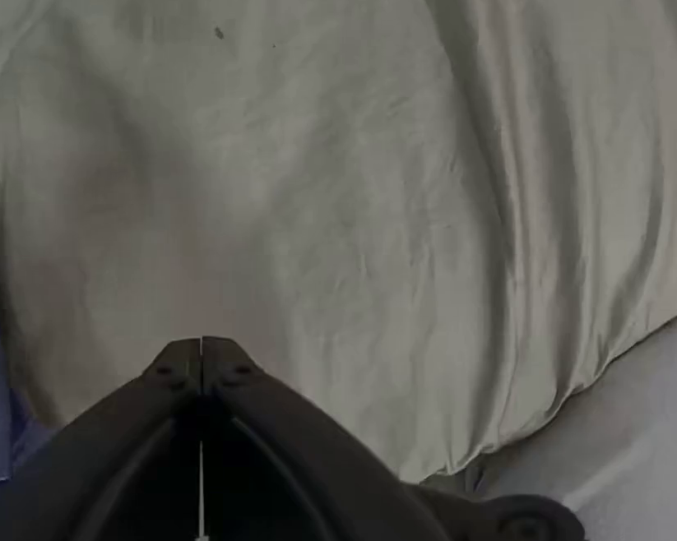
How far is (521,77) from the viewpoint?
160 mm

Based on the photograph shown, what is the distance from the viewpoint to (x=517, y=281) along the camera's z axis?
154mm

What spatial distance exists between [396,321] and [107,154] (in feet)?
0.40

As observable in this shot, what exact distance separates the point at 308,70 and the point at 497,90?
0.235ft

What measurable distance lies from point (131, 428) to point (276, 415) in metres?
0.03

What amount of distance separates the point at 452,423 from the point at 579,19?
0.16m

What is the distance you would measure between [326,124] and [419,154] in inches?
1.35

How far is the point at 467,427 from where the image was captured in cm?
15.1

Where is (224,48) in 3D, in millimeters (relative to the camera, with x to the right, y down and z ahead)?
(-43, -88, 166)

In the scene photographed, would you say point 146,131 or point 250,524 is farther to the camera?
point 146,131

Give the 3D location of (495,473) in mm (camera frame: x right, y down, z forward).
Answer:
(61, 75, 163)

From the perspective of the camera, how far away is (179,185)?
0.522 feet

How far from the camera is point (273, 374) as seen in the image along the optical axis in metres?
0.15

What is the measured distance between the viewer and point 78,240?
15.7cm

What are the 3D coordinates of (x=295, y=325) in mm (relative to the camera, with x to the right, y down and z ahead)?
(-13, 18, 153)

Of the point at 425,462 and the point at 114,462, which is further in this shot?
the point at 425,462

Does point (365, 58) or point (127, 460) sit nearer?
point (127, 460)

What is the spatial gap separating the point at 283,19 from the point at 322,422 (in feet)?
0.50

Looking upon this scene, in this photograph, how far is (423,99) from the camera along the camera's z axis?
0.16 metres

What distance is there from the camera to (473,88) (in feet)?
0.53

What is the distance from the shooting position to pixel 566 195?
156 mm
